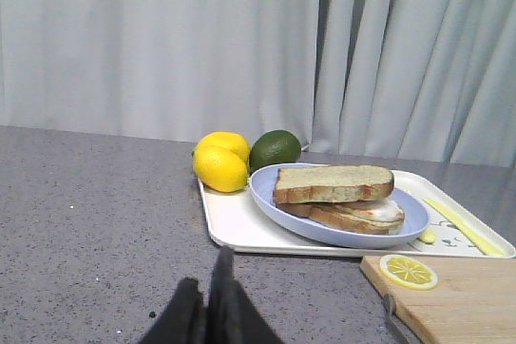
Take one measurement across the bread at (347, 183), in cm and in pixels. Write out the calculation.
Real size: about 13.6 cm
Edges: (275, 185), (393, 182)
Size in pixels = sqrt((393 - 275)^2 + (185 - 182)^2) = 118 px
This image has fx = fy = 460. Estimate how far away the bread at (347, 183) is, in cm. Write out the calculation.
Depth = focal length * real size / size in pixels = 460 * 13.6 / 118 = 53.0 cm
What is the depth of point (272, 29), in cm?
75.3
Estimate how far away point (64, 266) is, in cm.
44.2
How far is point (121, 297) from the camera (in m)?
0.411
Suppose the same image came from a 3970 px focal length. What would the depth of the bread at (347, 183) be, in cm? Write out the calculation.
Depth = focal length * real size / size in pixels = 3970 * 13.6 / 118 = 457.6 cm
